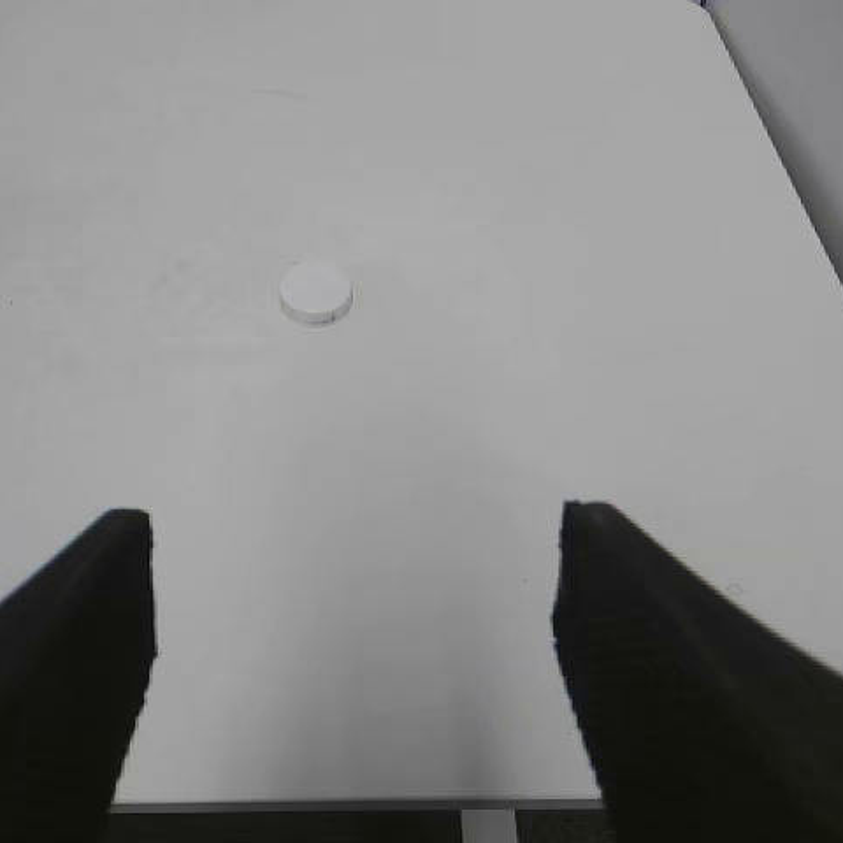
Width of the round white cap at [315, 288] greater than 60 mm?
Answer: No
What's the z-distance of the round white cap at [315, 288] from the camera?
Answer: 473 mm
